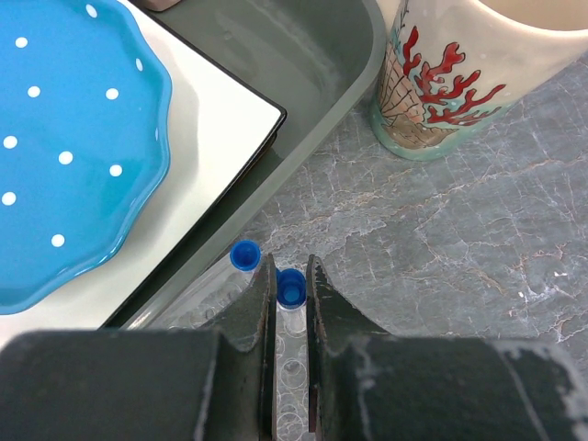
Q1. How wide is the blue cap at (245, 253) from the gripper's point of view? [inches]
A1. Roughly 0.5in.

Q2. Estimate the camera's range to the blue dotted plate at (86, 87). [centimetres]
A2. Close to 20.8cm.

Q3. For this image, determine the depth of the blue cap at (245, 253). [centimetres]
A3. It's about 15.6cm away.

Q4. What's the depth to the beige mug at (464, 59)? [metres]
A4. Roughly 0.158m from the viewpoint.

